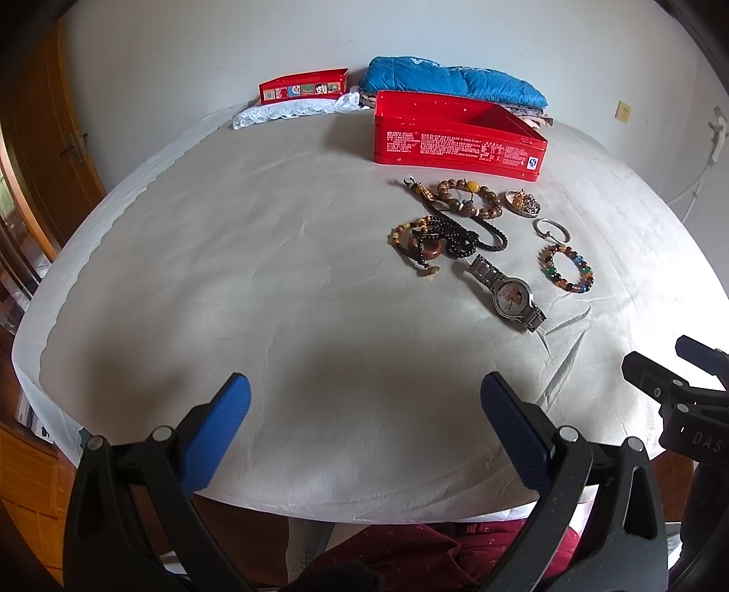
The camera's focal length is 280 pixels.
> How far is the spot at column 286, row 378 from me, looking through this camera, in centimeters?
16.6
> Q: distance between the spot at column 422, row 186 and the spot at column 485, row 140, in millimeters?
126
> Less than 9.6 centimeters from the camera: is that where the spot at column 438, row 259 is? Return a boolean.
false
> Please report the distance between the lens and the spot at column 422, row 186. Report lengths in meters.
0.283
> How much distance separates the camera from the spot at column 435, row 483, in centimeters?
12.5
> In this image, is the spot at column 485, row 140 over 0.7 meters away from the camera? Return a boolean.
false
